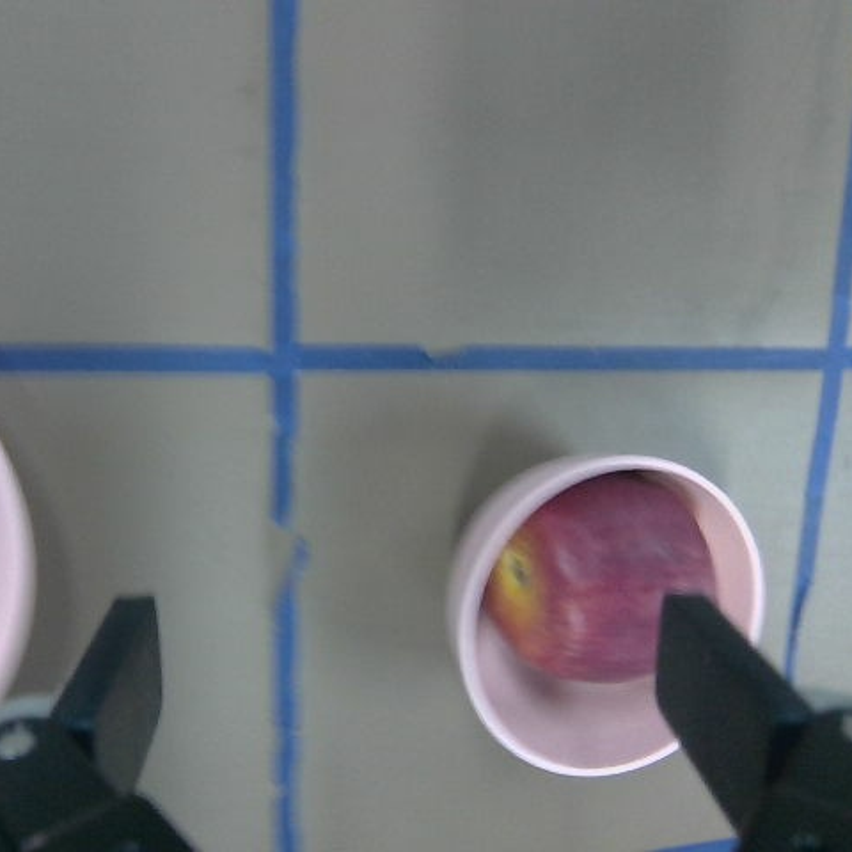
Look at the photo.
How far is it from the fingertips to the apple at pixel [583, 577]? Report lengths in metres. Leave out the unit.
0.136

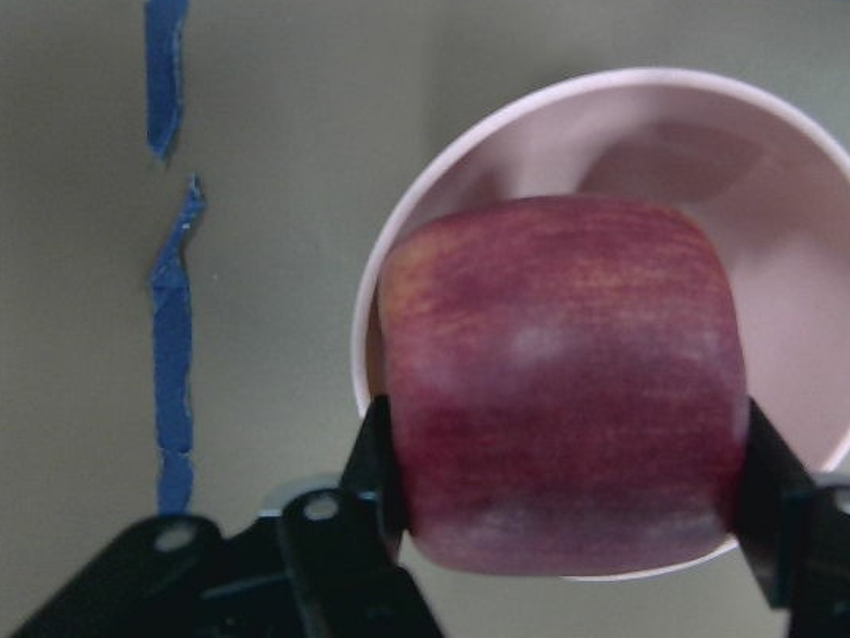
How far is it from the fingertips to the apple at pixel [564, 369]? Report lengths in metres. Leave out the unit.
0.043

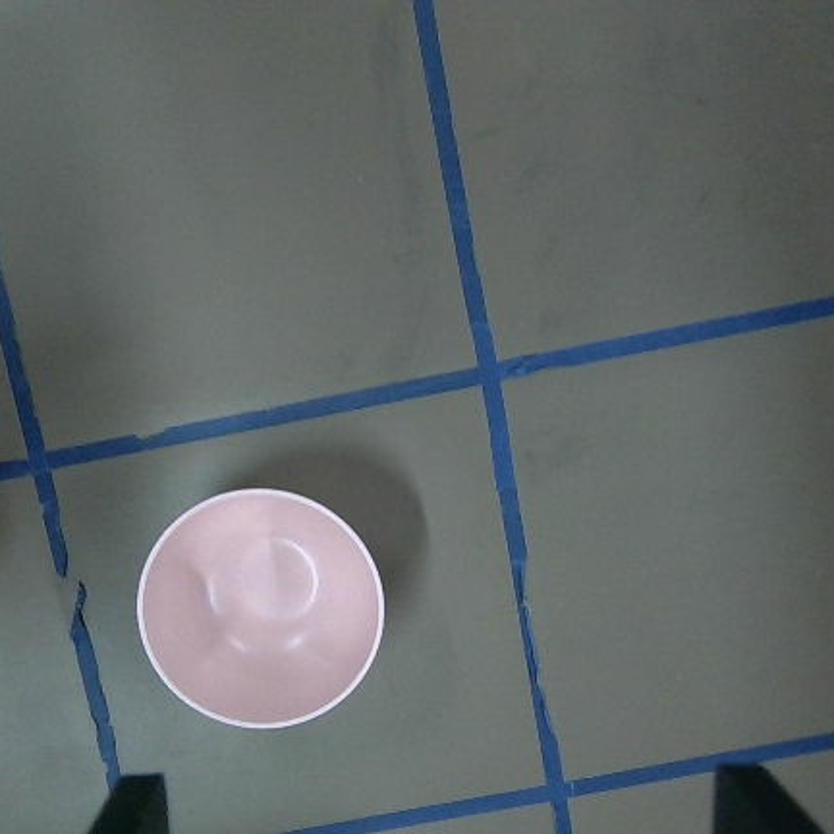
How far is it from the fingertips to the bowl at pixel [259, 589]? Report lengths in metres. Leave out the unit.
0.328

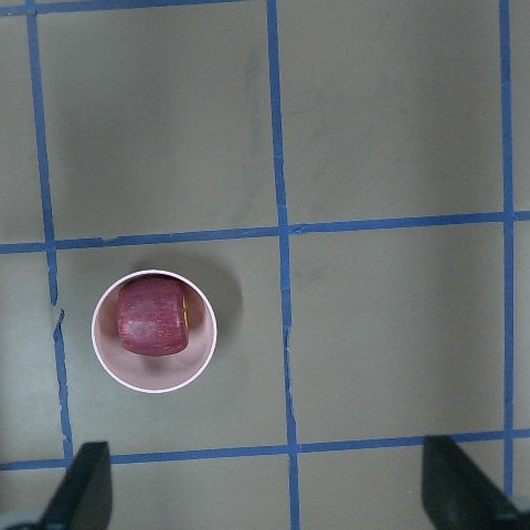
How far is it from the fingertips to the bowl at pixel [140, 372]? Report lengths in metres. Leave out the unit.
0.370

